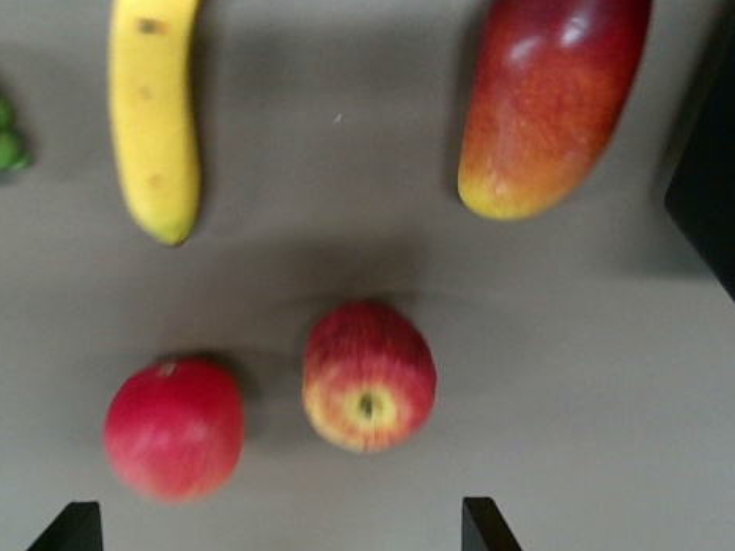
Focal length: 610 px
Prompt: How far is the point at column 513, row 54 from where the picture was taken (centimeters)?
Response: It's about 23 cm away.

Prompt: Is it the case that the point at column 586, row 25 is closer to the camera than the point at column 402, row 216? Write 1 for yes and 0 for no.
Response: 1

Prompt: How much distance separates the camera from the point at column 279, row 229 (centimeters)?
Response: I'd say 32 cm.

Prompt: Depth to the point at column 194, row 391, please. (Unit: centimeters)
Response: 32 cm from the camera.

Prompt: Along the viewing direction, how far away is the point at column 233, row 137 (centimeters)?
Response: Looks like 29 cm.

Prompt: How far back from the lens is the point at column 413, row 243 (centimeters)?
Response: It's roughly 32 cm from the lens.

